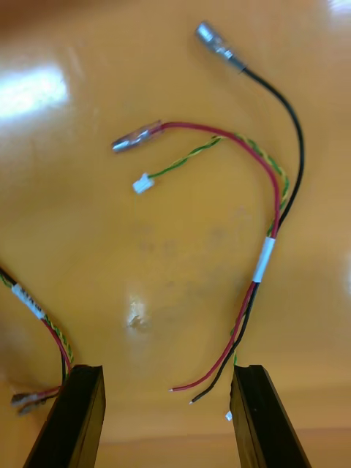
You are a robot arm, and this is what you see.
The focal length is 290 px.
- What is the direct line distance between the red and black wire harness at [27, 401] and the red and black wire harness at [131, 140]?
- 192 mm.
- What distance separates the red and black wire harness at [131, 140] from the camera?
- 123 mm.
